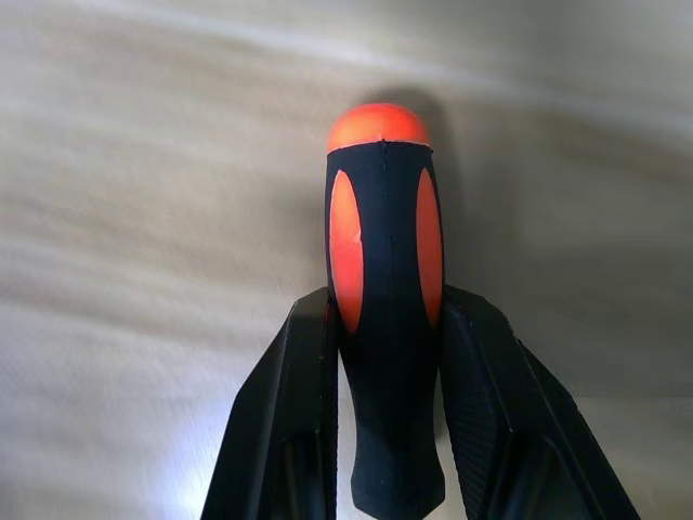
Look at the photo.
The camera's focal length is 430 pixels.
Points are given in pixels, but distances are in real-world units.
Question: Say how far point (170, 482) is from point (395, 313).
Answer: 7.9cm or so.

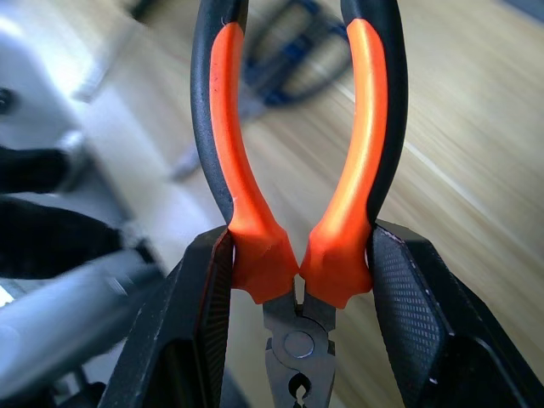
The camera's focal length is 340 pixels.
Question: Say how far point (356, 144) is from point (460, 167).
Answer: 14.1cm or so.

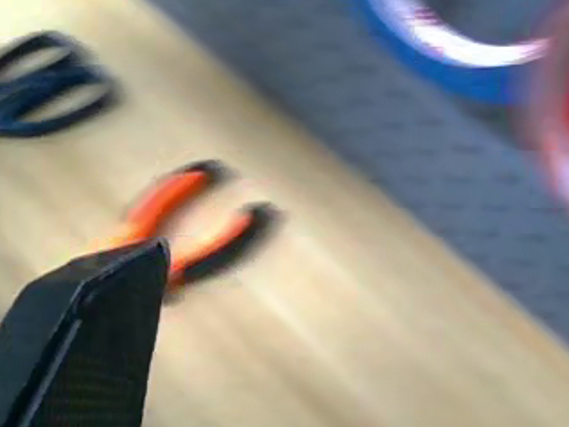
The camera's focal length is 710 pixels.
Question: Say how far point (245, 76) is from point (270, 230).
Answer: 11.5cm or so.

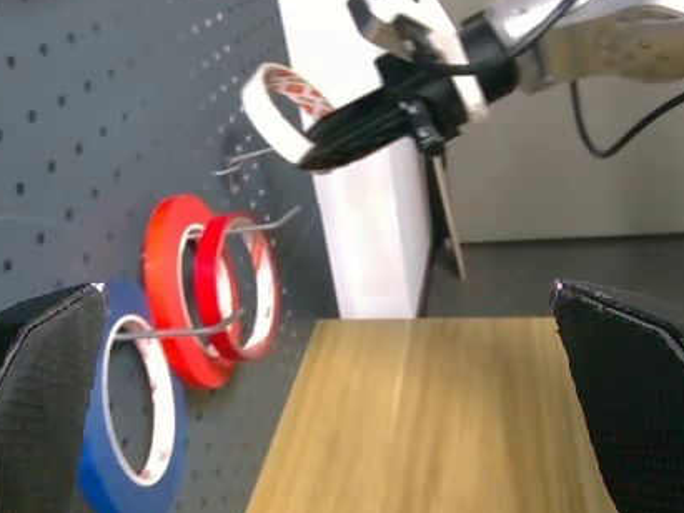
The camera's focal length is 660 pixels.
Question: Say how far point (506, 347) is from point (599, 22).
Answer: 29.4cm or so.

